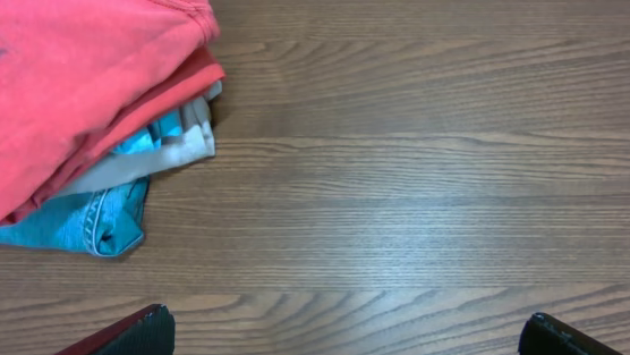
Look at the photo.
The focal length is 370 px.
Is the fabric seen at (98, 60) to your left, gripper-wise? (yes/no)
Yes
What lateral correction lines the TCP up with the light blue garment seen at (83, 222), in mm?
left: 236
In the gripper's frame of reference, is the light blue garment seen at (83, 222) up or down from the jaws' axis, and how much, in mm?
down: 91
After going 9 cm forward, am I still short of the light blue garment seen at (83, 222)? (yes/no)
Yes
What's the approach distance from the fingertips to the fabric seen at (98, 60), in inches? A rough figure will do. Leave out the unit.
8
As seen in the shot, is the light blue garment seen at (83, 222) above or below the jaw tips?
Above
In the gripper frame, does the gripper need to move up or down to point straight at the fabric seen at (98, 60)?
up
